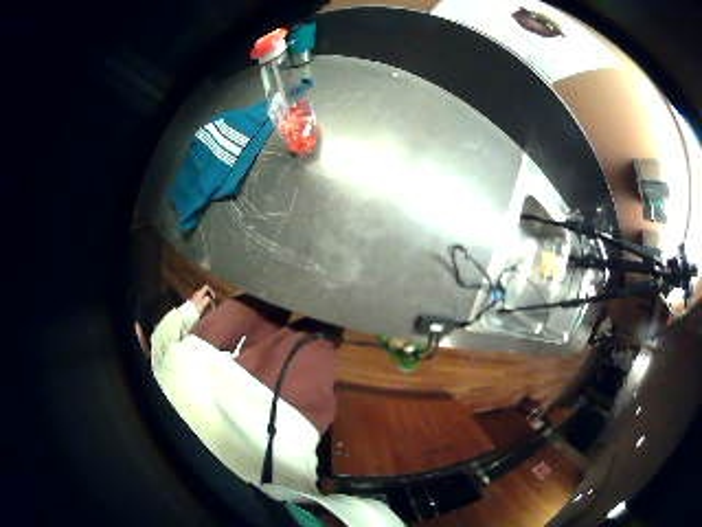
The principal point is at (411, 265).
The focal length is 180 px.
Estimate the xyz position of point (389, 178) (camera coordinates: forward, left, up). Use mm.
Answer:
(311, 42, 163)

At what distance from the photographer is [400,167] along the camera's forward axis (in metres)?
0.315

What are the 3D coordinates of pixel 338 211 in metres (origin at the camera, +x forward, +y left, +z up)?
(0.291, 0.128, 0.095)

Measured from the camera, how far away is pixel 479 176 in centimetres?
37.4

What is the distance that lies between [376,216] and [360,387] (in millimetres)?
1413

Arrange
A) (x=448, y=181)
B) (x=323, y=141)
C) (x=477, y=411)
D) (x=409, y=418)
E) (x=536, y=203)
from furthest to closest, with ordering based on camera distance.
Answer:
(x=477, y=411), (x=409, y=418), (x=536, y=203), (x=448, y=181), (x=323, y=141)

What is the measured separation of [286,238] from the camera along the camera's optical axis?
26.6 cm

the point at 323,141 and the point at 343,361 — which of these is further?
the point at 343,361

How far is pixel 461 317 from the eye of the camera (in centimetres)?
40.4

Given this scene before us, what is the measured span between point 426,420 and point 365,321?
1.396 metres

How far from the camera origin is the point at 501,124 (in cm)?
36.0

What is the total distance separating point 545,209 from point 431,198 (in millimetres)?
427

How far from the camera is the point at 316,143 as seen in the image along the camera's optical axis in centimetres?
25.6

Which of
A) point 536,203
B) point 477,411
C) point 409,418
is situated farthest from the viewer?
point 477,411

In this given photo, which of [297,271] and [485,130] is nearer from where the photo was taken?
[297,271]

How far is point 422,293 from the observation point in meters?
0.364

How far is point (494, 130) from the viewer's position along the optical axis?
1.228ft

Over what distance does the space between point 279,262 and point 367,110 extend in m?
0.349

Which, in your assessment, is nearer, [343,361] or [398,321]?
[398,321]

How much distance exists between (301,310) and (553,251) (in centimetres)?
75.6

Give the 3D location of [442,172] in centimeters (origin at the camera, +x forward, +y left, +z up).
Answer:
(34.3, -6.4, 19.7)

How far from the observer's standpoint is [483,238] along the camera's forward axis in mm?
396

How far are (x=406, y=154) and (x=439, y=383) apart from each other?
5.851ft
